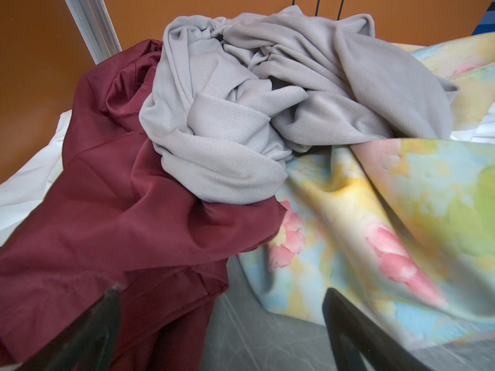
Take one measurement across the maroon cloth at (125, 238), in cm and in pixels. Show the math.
Actual size ~ 11.3 cm
Edge pixels: (44, 198), (225, 288)
Apparent size = sqrt((225 - 44)**2 + (288 - 198)**2) = 202 px
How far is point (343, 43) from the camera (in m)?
0.149
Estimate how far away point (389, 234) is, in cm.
10.4
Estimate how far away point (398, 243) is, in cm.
10.2
